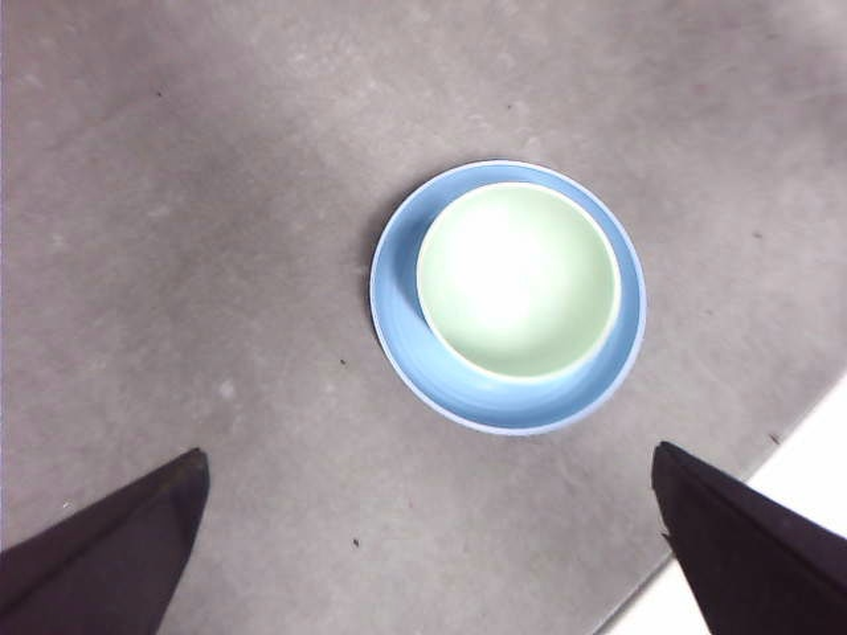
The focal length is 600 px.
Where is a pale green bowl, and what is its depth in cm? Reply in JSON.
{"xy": [519, 277], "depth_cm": 45.4}
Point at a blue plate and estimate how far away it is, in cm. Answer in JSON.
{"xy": [490, 404], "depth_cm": 42.7}
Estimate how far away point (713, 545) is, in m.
0.098
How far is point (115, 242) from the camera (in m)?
0.425
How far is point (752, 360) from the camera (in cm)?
46.8
